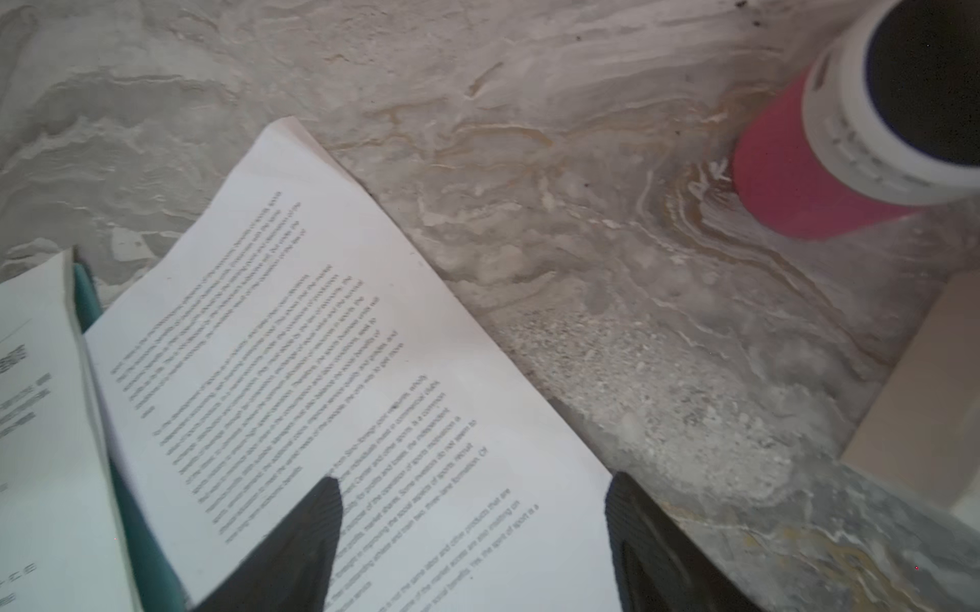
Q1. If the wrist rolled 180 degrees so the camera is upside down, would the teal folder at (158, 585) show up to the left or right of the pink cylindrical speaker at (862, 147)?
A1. right

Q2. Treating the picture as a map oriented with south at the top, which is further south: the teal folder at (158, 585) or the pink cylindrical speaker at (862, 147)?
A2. the pink cylindrical speaker

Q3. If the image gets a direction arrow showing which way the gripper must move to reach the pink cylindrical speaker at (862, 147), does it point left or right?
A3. right

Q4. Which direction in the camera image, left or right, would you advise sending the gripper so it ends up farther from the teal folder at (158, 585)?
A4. right

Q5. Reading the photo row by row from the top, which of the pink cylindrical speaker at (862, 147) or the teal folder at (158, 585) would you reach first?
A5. the pink cylindrical speaker

